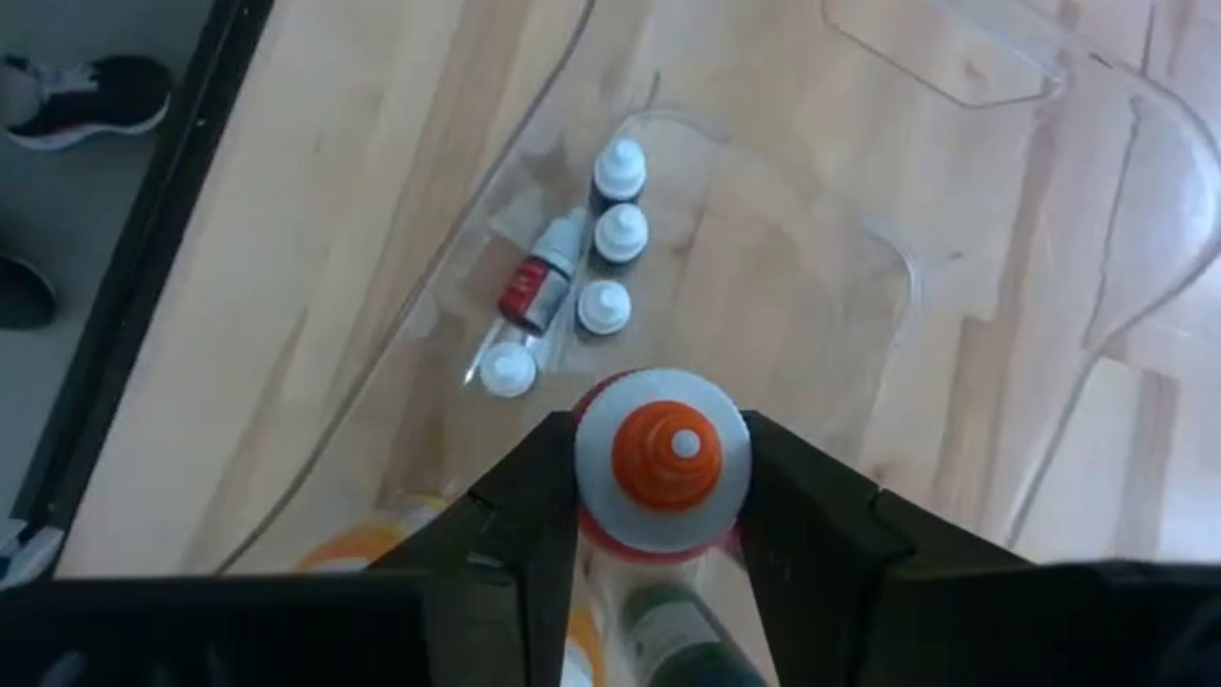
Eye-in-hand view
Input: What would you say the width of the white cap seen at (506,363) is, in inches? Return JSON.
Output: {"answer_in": 0.7}
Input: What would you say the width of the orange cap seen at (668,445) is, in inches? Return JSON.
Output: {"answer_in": 0.6}
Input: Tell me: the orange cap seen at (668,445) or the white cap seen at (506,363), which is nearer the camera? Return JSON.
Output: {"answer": "orange cap"}
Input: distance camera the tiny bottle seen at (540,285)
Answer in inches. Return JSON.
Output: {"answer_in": 8.7}
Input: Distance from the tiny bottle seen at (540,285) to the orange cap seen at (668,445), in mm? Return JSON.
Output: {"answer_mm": 142}
